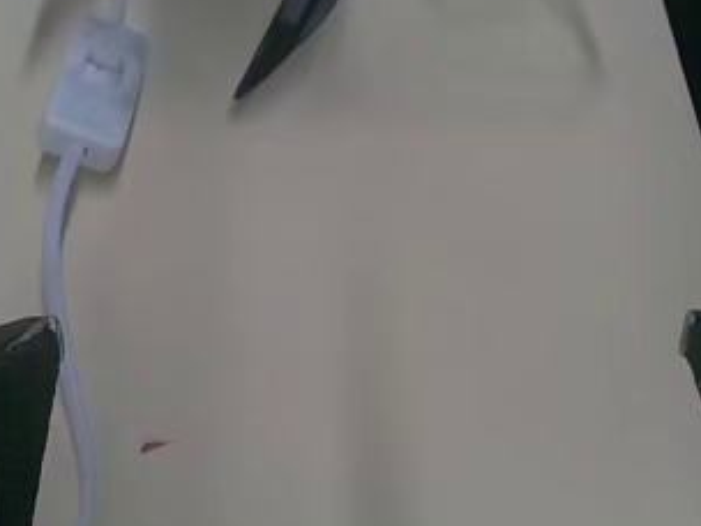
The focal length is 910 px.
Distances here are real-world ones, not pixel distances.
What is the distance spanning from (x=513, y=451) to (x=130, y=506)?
0.10m

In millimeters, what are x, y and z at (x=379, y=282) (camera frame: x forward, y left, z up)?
(267, -8, -6)

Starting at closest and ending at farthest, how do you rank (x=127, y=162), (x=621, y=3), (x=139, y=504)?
(x=139, y=504)
(x=127, y=162)
(x=621, y=3)

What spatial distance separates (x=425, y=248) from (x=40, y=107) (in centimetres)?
13.3

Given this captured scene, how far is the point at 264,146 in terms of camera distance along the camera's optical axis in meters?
0.29

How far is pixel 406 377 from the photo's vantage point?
24.9 centimetres

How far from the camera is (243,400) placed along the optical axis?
0.24m

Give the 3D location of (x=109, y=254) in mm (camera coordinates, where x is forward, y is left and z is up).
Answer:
(261, 70, 2)

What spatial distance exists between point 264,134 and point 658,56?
0.15 metres

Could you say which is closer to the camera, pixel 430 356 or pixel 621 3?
pixel 430 356

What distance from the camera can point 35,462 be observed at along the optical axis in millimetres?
93

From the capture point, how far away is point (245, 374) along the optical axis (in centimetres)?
24.3

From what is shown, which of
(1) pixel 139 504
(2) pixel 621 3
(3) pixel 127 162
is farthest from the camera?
(2) pixel 621 3

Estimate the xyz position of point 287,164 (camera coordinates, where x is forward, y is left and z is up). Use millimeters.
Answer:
(290, 20, 31)

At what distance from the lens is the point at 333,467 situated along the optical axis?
0.23m

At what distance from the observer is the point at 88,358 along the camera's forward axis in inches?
9.44

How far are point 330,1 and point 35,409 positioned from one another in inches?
8.61

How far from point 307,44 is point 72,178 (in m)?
0.10

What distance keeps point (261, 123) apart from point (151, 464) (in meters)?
0.12

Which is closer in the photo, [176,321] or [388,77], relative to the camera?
[176,321]

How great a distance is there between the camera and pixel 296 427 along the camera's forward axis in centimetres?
23.6

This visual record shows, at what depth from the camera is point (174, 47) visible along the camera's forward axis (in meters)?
0.32
